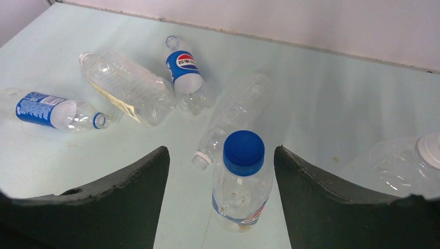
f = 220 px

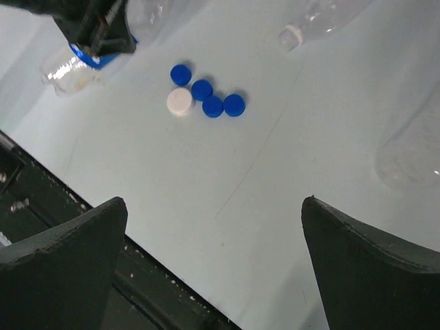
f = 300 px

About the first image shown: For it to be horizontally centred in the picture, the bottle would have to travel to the right.
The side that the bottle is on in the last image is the right.
